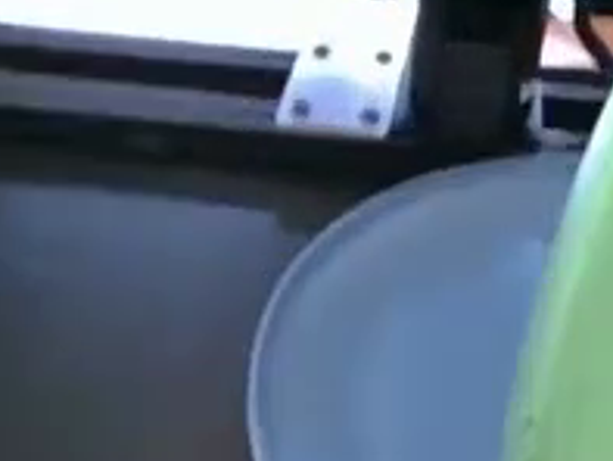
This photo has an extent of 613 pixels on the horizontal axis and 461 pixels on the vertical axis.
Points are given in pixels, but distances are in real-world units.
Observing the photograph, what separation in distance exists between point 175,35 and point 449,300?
222 mm

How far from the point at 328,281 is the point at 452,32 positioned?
0.13m

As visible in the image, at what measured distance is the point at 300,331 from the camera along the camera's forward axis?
1.123ft

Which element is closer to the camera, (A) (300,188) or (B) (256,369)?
(B) (256,369)

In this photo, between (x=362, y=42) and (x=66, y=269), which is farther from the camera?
(x=362, y=42)

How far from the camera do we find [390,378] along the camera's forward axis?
13.39 inches

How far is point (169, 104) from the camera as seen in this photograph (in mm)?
466

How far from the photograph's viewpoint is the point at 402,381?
0.34 meters

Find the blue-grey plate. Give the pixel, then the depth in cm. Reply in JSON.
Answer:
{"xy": [393, 372], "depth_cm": 34.1}

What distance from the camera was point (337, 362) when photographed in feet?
1.11

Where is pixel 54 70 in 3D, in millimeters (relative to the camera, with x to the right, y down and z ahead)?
(-118, -74, 504)

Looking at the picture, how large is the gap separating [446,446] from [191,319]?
0.11 meters

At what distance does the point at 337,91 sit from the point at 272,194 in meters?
0.07

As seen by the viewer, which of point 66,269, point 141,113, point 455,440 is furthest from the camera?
point 141,113

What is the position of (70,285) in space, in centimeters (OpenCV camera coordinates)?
(-8.7, 2.1, 38.4)

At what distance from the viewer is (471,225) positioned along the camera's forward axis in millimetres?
395

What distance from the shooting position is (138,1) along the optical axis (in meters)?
0.55

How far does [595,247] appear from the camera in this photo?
8.8cm
